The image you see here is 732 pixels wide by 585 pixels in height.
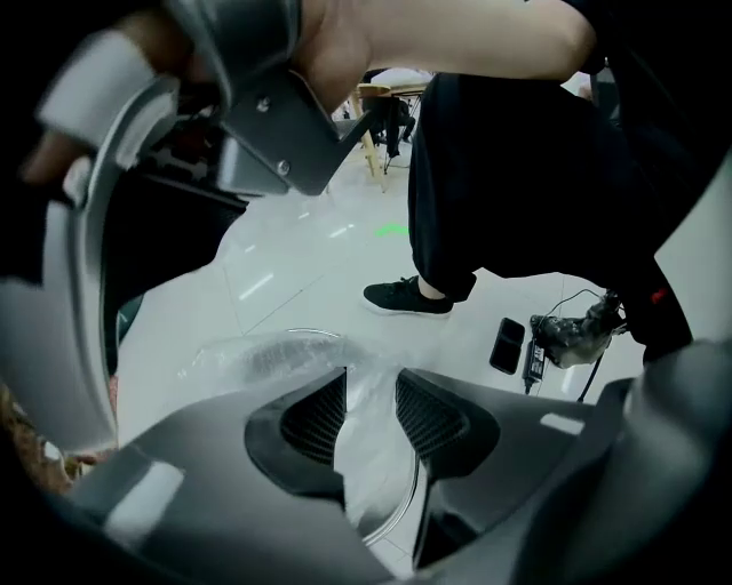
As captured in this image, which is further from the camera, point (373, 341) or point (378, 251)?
point (378, 251)

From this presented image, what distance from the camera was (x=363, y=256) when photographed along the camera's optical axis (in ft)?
2.426

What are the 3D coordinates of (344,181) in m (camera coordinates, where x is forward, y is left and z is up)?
(1.485, 0.224, 1.010)

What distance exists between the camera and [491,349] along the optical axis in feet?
1.376

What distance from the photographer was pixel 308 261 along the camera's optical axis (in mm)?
764

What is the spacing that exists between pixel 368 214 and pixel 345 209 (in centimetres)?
18.5

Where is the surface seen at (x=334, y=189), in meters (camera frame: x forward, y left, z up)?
(1.375, 0.295, 0.856)

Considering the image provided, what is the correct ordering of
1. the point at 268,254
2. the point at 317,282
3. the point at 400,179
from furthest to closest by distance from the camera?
1. the point at 400,179
2. the point at 268,254
3. the point at 317,282

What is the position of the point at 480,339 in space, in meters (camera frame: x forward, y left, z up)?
(0.442, -0.330, -0.156)

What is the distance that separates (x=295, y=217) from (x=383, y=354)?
42.61 inches

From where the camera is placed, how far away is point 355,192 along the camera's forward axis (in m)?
1.252

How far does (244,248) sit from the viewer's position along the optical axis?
94.7 centimetres

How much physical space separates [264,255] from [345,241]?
0.459m

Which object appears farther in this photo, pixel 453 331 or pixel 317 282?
pixel 317 282

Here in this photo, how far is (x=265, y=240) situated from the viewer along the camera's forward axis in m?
0.960

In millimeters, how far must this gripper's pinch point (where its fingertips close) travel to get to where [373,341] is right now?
395

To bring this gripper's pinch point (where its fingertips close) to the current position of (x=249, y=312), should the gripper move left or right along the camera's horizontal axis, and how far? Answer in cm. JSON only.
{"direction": "left", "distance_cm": 48.4}

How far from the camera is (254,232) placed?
107.2cm

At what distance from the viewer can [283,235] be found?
958mm

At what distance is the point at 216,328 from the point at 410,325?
0.766m

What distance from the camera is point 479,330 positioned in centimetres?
46.0

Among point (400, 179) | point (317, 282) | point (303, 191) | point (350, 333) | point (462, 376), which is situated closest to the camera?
point (303, 191)

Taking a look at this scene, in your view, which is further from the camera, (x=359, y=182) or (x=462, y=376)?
(x=359, y=182)

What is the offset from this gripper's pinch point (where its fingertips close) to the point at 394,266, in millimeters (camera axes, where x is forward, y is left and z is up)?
(565, -93, 133)

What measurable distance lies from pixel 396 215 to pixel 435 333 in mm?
714

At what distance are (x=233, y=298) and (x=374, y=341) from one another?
26.21 inches

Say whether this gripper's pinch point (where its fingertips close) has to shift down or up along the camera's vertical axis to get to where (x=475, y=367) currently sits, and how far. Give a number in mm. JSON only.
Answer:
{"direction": "down", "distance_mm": 166}
